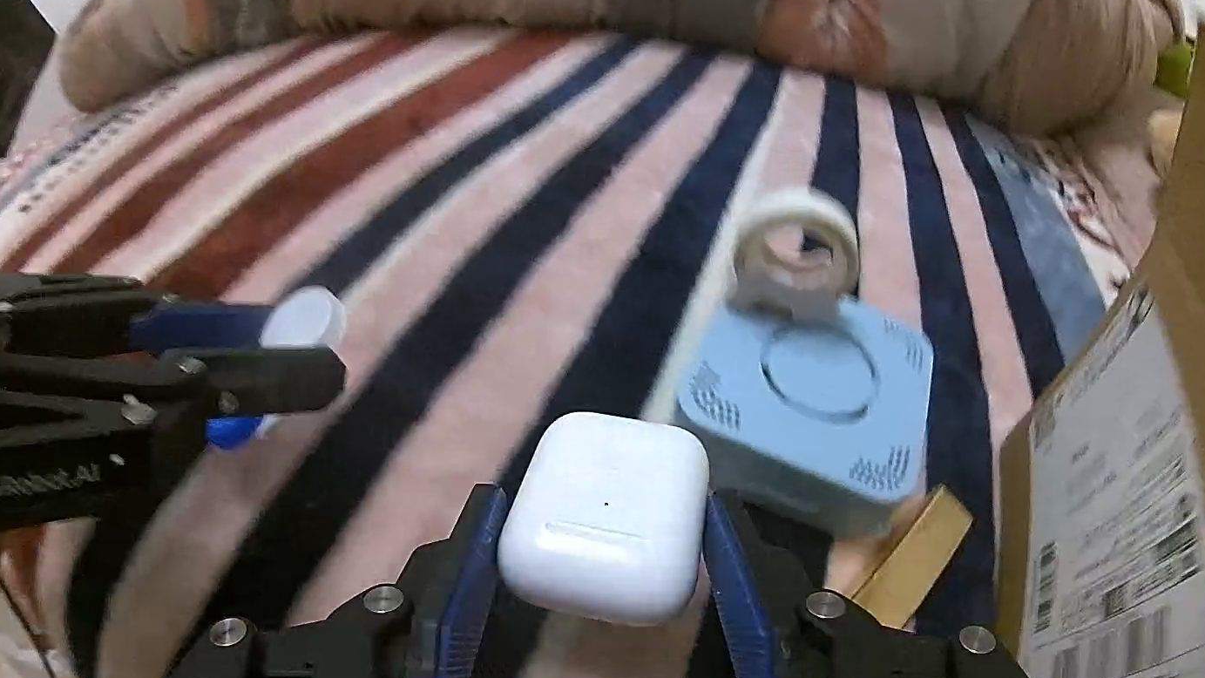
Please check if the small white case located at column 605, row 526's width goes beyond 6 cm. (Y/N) N
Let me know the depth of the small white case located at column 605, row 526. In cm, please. 10.4 cm
